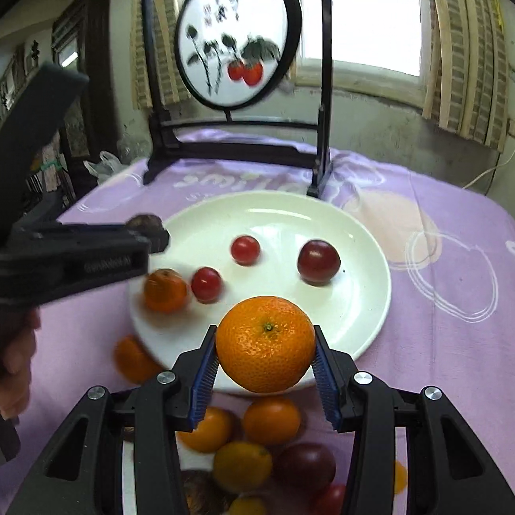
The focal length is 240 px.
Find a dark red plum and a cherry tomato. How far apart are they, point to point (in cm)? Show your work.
Dark red plum: pixel (319, 262), depth ≈ 21.6 cm
Cherry tomato: pixel (206, 283), depth ≈ 21.0 cm
Offset across the image ≈ 10.2 cm
Depth offset = 21.6 - 21.0 = 0.6 cm
Straight-line distance = √(offset across the image² + depth offset²) = √(10.2² + 0.6²) = 10.2 cm
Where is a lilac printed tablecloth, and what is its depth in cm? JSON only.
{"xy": [462, 246], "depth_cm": 26.0}
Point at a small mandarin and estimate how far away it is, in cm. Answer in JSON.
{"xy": [165, 289], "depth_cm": 19.7}
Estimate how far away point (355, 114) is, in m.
0.76
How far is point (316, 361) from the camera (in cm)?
9.8
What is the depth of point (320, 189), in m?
0.35
